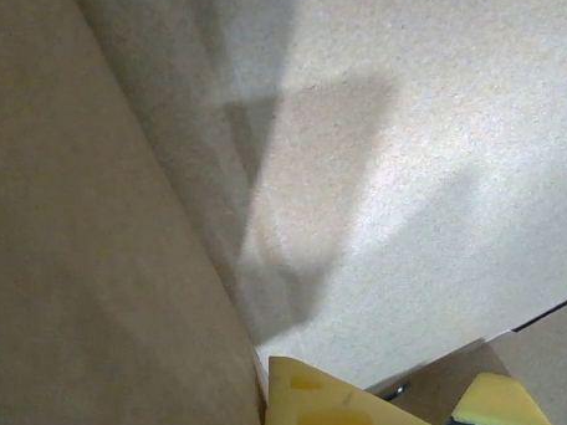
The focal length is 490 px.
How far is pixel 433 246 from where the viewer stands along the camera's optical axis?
139 millimetres

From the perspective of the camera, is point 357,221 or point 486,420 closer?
point 357,221

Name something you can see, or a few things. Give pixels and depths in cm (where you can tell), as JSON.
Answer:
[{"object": "cardboard wall", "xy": [41, 230]}, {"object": "pale panel", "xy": [414, 93], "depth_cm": 9.7}]

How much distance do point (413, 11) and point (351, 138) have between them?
0.086ft

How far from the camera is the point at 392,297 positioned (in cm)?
14.9

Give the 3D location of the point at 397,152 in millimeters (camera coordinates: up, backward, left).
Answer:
(13, -107, -24)

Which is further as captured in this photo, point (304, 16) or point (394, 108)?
point (394, 108)

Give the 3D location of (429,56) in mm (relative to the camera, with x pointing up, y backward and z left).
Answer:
(29, -92, -27)

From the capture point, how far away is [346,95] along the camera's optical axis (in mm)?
91

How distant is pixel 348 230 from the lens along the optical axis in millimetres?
120

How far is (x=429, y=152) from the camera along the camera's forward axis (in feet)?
0.364

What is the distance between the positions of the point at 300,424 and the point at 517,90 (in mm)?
84

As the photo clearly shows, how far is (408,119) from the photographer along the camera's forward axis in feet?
0.333

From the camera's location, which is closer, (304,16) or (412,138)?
(304,16)

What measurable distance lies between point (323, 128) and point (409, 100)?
19mm

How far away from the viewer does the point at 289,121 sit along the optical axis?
0.294 feet

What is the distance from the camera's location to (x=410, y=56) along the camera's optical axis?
0.090m
